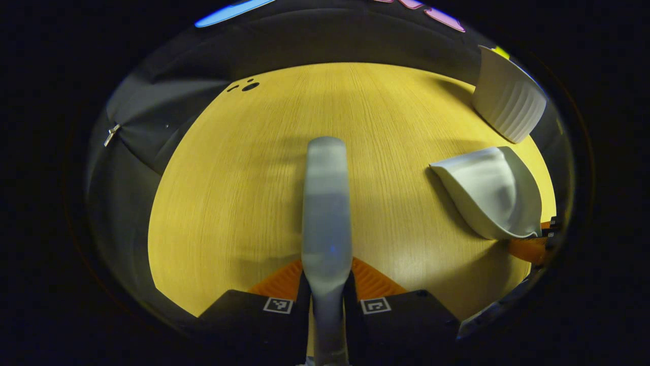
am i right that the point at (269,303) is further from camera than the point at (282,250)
No
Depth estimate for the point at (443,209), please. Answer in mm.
161
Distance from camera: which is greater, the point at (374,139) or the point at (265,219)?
point at (374,139)
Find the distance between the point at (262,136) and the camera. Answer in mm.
241
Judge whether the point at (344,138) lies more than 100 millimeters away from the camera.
Yes
